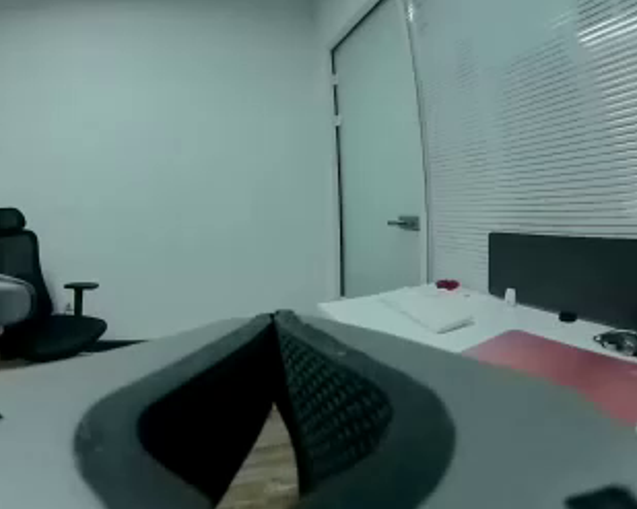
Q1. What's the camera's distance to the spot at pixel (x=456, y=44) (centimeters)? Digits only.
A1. 107

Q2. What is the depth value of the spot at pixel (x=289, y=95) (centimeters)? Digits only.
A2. 214

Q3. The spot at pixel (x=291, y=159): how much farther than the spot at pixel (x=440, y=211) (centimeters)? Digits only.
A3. 84

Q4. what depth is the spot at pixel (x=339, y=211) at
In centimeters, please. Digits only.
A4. 230

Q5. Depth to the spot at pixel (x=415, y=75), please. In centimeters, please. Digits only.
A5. 132

